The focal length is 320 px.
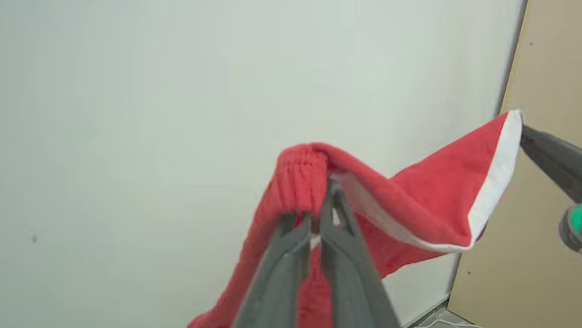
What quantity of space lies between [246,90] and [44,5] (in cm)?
24.7

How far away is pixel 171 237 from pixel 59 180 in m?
0.160

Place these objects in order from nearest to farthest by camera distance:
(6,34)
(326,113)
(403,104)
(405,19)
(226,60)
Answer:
(6,34) → (226,60) → (326,113) → (405,19) → (403,104)

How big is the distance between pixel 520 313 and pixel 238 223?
1086 millimetres

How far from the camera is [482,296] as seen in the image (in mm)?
1090

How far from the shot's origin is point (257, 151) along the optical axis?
0.514 m

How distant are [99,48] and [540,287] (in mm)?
1319

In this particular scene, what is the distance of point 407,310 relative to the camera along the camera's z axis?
951 millimetres

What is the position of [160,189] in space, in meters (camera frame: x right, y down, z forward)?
(-0.177, 0.035, 0.439)

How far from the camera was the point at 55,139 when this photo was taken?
1.162ft

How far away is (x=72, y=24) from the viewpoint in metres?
0.330

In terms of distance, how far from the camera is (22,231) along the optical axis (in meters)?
0.354

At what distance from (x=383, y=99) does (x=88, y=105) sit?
551 mm

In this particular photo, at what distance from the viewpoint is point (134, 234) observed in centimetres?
43.2

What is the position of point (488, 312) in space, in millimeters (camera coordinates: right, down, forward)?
(711, 536, 1079)

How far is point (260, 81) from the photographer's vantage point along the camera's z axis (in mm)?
484

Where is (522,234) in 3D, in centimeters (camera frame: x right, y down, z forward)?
(76.6, 23.5, 98.3)

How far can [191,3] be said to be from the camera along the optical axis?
0.398 metres

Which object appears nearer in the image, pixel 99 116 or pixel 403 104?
pixel 99 116

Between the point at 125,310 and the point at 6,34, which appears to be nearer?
the point at 6,34

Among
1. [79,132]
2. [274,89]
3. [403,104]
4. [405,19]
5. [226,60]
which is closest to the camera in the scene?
[79,132]

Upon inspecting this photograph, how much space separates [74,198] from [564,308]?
4.315 ft

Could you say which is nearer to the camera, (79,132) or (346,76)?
(79,132)
